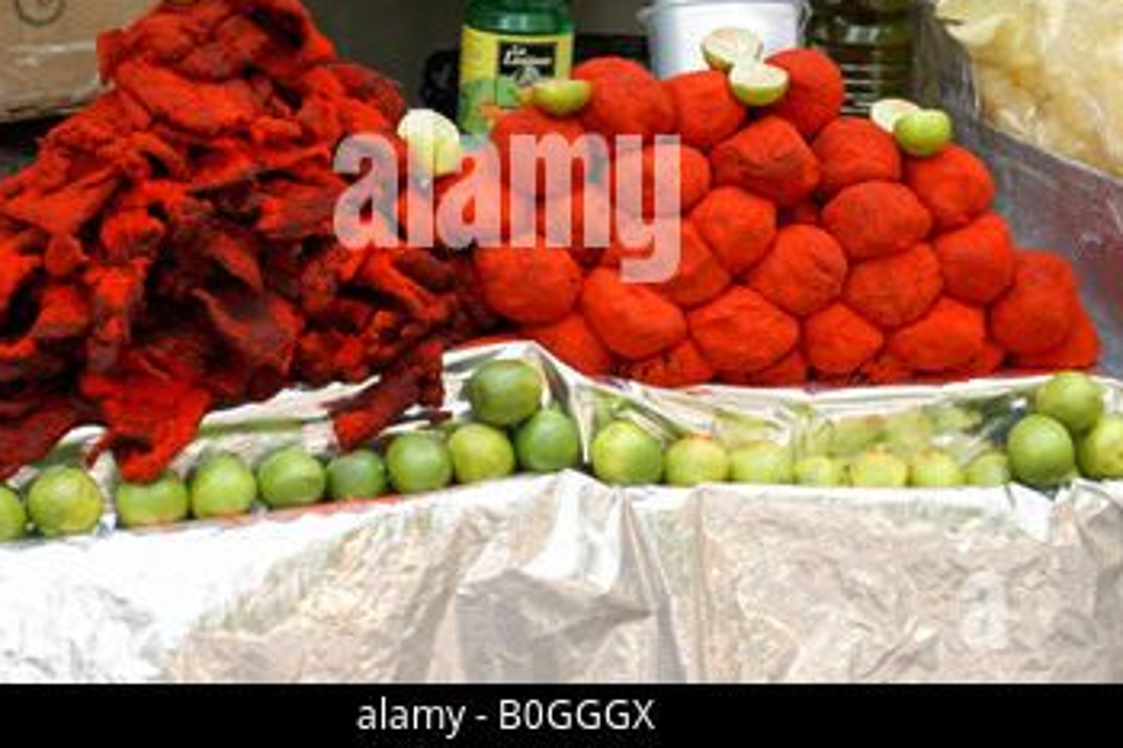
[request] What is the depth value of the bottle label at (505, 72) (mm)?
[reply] Around 1751 mm.
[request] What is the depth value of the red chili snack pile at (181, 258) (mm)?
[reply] Around 1474 mm.
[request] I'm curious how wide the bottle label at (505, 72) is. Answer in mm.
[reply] Around 72 mm.
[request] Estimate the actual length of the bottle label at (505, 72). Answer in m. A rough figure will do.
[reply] Around 0.10 m.
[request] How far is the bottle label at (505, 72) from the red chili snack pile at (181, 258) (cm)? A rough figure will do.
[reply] Around 38 cm.
